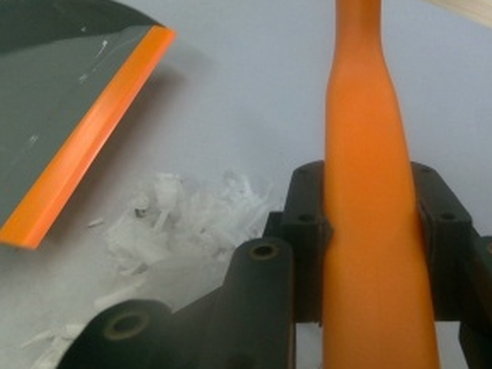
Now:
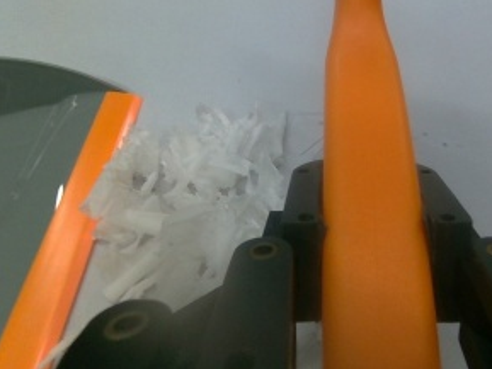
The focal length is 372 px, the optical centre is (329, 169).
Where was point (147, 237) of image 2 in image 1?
[149, 266]
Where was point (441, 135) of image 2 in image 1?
hidden
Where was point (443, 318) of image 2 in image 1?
on the gripper
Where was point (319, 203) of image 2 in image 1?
on the gripper
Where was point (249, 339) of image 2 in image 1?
on the gripper
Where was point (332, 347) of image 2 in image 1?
on the gripper
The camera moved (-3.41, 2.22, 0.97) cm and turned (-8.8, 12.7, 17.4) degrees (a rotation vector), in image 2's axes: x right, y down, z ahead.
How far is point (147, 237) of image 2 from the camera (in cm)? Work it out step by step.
In image 1: (149, 266)
Lens distortion: small
With the camera's turn undone = (149, 266) rotated by (8.8, -12.7, -17.4) degrees = (79, 283)
Parallax in x = 79 − 147 = -68 px
Pixels from centre = 79 − 329 = -250 px
Depth = (focal length × move right − pixels from centre × move ahead) ÷ parallax = (372 × (-3.41) − (-250) × 0.97) ÷ (-68) = (-1268.52 − (-242.5)) ÷ (-68) = -1026.02 ÷ (-68) = 15.1 cm
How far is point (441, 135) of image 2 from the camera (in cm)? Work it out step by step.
In image 1: hidden, so can't triangulate
Depth by eye ≈ 17.6 cm
